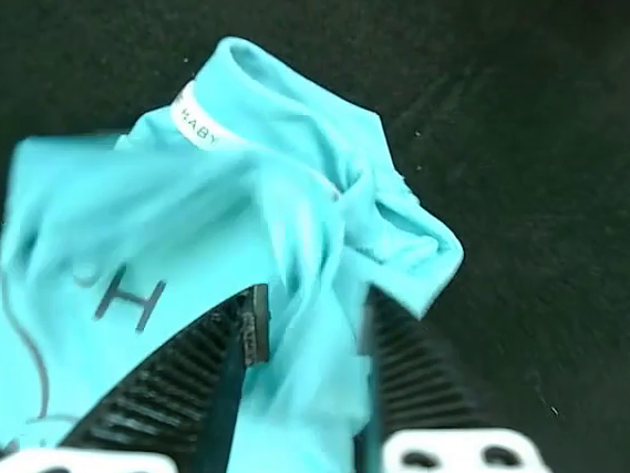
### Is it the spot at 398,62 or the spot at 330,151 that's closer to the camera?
spot at 330,151

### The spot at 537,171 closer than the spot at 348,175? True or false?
false

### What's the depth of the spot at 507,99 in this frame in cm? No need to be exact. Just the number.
18

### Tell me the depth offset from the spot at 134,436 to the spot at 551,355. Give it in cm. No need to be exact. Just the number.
11

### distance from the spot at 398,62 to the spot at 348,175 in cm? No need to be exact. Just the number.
5

